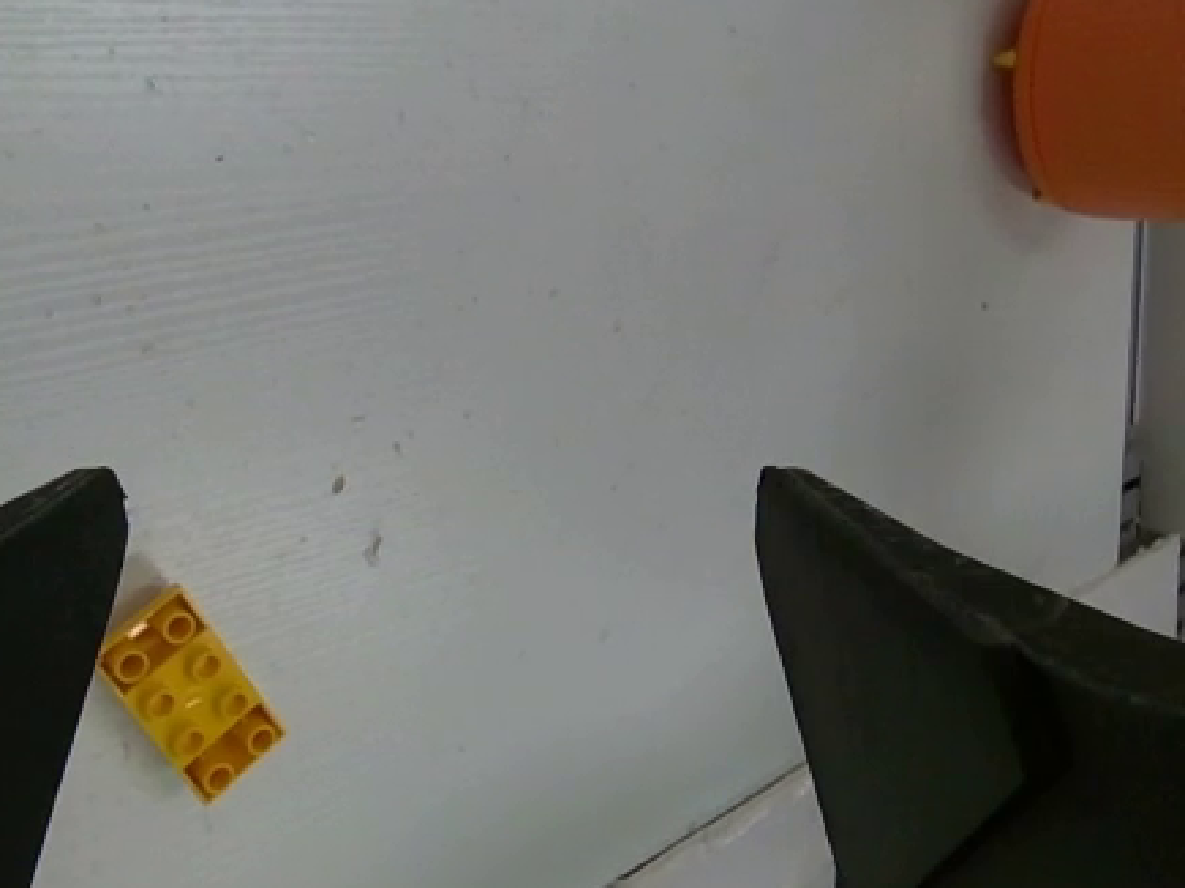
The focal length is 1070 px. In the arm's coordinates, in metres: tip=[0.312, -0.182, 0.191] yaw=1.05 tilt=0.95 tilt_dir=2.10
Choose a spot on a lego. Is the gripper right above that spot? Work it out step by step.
Lego: at (183, 687)
Where the gripper would land: (80, 377)
Error right in the image ≈ 0.021 m
Error up in the image ≈ -0.091 m
Image right, in the arm's axes = (cos(yaw), sin(yaw)) = (cos(1.05), sin(1.05)) = (0.498, 0.867)
Image up, in the arm's axes = (-sin(yaw), cos(yaw)) = (-0.867, 0.498)
Move = error right × image right + error up × image up = 0.021 × (0.498, 0.867) + (-0.091) × (-0.867, 0.498) = (0.089, -0.027) m
New position = tip + move = (0.312, -0.182) + (0.089, -0.027) = (0.401, -0.209) m
Distance to move = √(0.089² + (-0.027)²) = 0.093 m
Lined up (within 0.02 m)? 0.093 ≥ 0.02, so no
